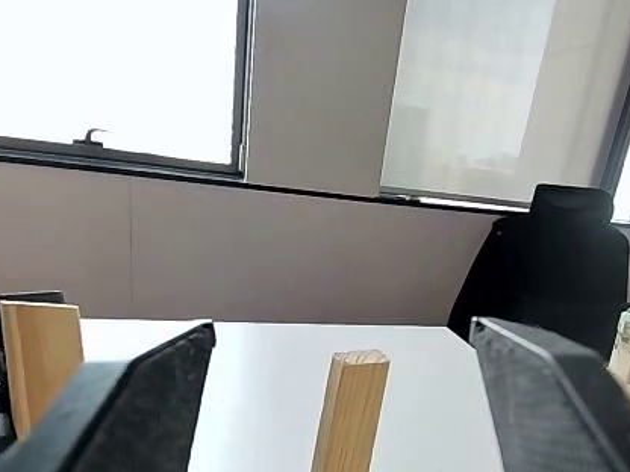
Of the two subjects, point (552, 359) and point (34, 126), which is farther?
point (34, 126)

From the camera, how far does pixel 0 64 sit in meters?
1.305

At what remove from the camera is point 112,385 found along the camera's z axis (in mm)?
69

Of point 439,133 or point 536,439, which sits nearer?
point 536,439

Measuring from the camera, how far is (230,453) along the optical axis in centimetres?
51.1

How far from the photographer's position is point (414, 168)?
155.9 cm

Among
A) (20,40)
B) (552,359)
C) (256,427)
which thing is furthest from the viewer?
(20,40)

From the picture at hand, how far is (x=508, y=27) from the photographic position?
152.6 cm

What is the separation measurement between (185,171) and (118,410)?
4.540 feet

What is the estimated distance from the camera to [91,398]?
0.067 m

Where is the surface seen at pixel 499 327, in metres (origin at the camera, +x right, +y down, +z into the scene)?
(0.036, 0.018, 0.085)

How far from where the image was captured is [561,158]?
5.482 ft

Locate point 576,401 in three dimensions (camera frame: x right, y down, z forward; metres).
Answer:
(0.037, 0.023, 0.060)

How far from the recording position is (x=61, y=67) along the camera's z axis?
1.331 m

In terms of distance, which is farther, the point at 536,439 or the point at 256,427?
the point at 256,427

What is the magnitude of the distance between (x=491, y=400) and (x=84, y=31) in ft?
4.857

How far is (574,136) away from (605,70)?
0.237 metres

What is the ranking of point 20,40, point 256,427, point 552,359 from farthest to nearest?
point 20,40 > point 256,427 > point 552,359

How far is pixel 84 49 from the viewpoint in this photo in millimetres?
1330

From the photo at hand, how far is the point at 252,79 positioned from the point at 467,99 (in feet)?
2.295

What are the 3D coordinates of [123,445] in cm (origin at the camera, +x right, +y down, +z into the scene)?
(-2.7, 3.0, 6.5)

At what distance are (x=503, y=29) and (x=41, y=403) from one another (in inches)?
65.06

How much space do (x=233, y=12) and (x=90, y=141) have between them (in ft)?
1.703
